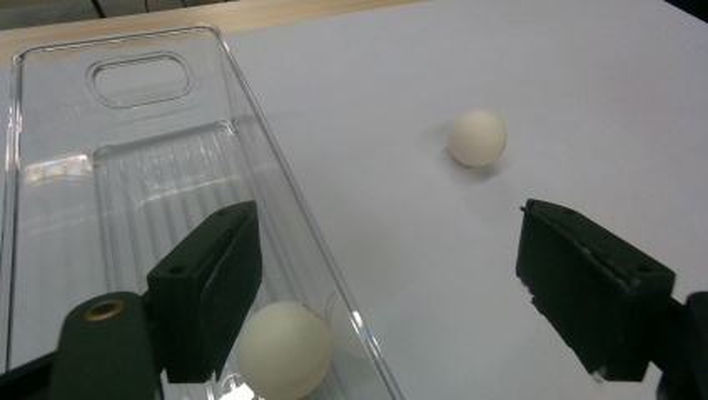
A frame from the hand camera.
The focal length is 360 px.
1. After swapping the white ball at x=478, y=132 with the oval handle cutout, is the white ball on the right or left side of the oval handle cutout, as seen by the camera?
left
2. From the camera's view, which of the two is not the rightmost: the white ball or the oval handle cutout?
the oval handle cutout
